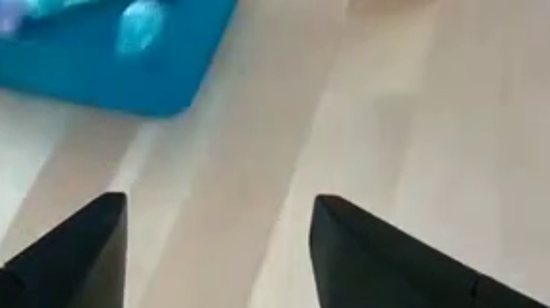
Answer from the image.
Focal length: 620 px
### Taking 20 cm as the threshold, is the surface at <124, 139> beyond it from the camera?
yes

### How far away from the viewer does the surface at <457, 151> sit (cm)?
~31.1 cm

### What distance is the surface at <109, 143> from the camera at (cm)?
~34.7 cm

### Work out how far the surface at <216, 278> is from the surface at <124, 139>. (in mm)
~103 mm

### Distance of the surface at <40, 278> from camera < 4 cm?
no

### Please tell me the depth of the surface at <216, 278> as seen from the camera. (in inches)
~11.6 in

